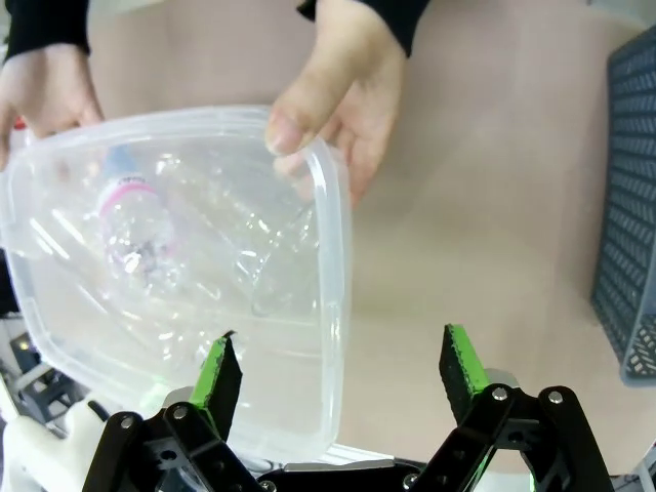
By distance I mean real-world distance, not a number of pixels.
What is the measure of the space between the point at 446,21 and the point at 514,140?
133 millimetres

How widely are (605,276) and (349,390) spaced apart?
1.097ft

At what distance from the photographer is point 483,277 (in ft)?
1.199

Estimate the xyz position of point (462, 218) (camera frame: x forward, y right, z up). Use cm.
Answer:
(35.4, 13.3, 3.5)

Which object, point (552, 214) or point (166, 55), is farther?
point (166, 55)

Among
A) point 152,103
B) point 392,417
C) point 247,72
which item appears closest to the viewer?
point 247,72

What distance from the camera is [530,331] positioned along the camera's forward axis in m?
0.367

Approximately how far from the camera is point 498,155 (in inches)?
12.75

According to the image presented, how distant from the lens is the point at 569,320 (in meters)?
0.350

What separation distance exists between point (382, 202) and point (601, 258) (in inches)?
9.53

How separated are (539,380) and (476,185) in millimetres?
250

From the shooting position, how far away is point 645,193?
0.707 feet

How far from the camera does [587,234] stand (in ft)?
1.043

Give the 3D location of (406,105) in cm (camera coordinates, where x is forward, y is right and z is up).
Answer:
(33.4, 7.5, 14.3)

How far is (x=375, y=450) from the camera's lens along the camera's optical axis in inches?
19.05

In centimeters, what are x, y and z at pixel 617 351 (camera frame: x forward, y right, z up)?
(24.6, 25.1, -8.5)

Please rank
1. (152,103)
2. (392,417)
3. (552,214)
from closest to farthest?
(552,214), (152,103), (392,417)

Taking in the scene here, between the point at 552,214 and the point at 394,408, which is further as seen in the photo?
the point at 394,408

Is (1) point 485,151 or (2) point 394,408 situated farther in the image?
(2) point 394,408

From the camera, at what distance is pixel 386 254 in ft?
1.274

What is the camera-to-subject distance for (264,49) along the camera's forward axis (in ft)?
1.158

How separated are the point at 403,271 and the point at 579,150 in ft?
0.737

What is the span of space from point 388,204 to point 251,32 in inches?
9.47
